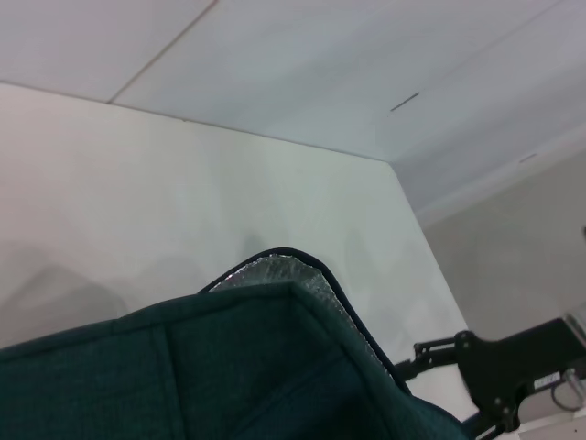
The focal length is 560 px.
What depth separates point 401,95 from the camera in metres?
0.705

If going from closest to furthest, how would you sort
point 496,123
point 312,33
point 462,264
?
point 312,33, point 496,123, point 462,264

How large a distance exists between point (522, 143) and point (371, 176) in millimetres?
457

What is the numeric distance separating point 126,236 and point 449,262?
134.6cm

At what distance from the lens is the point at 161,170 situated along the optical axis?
0.507m

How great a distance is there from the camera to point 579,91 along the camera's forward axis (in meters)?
0.954

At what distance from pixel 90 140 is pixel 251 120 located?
208mm

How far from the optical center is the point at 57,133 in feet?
1.420

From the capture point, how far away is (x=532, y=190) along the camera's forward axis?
151.6cm

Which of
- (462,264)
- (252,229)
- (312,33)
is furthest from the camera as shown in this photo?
(462,264)

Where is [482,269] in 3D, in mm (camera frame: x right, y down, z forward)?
(550, 134, 1587)

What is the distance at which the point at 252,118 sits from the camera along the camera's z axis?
61.5 centimetres

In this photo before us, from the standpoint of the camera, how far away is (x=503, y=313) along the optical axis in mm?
1554

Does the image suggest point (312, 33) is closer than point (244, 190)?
Yes

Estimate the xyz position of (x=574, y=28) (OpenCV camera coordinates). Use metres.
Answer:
(0.355, -0.239, 0.695)

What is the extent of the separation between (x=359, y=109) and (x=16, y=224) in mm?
447

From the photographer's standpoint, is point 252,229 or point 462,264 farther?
point 462,264

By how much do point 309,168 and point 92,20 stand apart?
386mm

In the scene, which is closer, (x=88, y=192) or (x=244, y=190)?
(x=88, y=192)

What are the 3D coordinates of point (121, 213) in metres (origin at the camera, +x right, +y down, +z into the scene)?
(-0.133, -0.008, 0.448)

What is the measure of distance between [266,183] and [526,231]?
3.669 feet

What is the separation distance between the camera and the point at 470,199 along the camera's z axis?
5.006 feet

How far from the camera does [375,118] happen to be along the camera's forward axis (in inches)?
29.40
